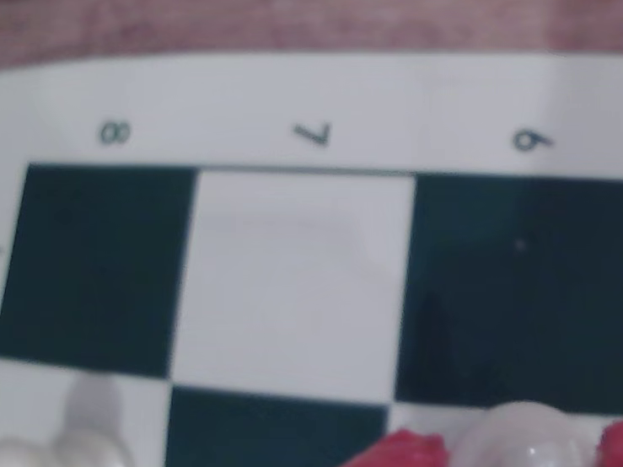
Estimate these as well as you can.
The distance between the lens and point [230, 109] is 17.9 centimetres.
The distance between the lens and point [449, 287] is 16.0 centimetres.
The distance between the lens and point [265, 108] is 17.8 centimetres.
The distance between the lens and point [447, 353] is 15.7 centimetres.
